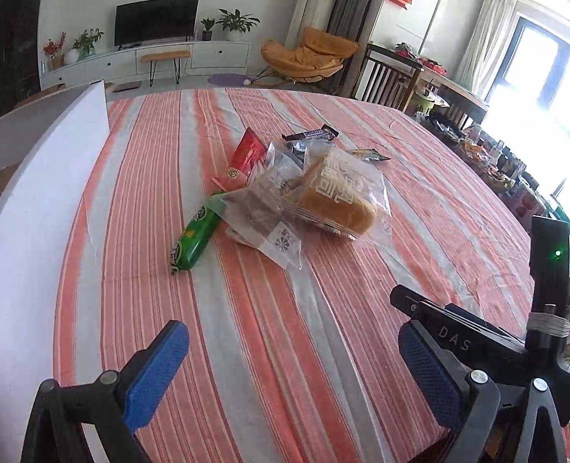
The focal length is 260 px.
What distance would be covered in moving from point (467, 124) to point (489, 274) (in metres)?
3.019

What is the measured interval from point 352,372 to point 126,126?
47.8cm

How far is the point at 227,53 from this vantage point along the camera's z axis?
2.154 meters

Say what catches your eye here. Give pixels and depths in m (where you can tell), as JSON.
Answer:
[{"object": "white box", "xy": [40, 197]}, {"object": "red packet", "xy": [247, 156], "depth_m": 0.288}, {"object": "green snack tube", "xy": [196, 236], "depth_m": 0.203}, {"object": "bagged bread loaf", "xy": [336, 199], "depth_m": 0.211}]

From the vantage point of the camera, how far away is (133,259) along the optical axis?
0.651 ft

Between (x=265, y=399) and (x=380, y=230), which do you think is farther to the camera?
(x=380, y=230)

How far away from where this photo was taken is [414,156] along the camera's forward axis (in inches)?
19.06

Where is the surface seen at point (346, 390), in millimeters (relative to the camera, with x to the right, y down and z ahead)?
(45, 117, 158)

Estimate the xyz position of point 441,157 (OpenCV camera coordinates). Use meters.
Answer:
(0.393, -0.197, 0.541)

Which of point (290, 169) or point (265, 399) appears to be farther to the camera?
point (290, 169)

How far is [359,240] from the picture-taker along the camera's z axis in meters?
0.268

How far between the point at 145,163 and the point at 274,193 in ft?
0.627

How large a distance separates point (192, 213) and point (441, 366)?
244mm

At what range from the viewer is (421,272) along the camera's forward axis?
0.255 meters

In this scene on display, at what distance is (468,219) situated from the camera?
0.367 meters

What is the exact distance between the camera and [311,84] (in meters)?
2.381

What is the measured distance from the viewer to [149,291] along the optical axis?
183 millimetres

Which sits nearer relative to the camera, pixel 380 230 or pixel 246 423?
pixel 246 423
